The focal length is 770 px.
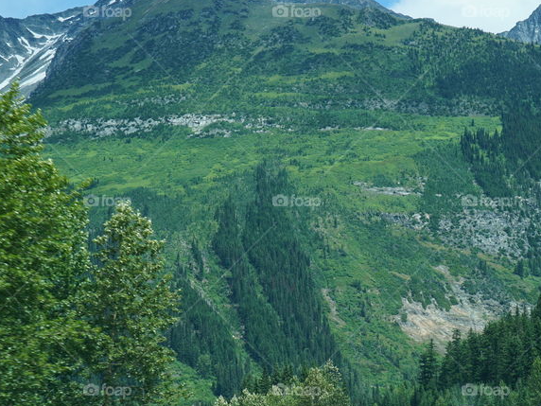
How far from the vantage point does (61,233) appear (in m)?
31.9

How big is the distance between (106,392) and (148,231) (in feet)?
26.5

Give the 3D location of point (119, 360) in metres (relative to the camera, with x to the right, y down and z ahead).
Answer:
(-6.67, 6.95, 34.13)

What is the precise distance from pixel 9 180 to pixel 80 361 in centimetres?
996

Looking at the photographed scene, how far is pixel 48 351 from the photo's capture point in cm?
3097

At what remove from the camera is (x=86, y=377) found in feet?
113

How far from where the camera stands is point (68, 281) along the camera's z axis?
35609mm

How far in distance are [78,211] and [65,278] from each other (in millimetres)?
3231

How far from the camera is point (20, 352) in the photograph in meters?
27.0

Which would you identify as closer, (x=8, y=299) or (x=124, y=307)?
(x=8, y=299)

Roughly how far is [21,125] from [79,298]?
8369mm

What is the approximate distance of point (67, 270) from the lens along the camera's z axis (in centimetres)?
3487

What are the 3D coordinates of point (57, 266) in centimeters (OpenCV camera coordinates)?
(-924, 275, 3357)

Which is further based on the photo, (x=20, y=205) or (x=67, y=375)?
(x=67, y=375)

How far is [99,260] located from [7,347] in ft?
36.9

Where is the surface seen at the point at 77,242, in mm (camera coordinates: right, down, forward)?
(-9029, 1862, 36181)

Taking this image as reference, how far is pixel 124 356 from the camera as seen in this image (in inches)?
1339

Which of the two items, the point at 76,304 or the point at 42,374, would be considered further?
the point at 76,304

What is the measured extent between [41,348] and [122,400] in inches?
222

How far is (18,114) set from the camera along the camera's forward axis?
31.0 m

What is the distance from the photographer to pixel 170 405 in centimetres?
3477
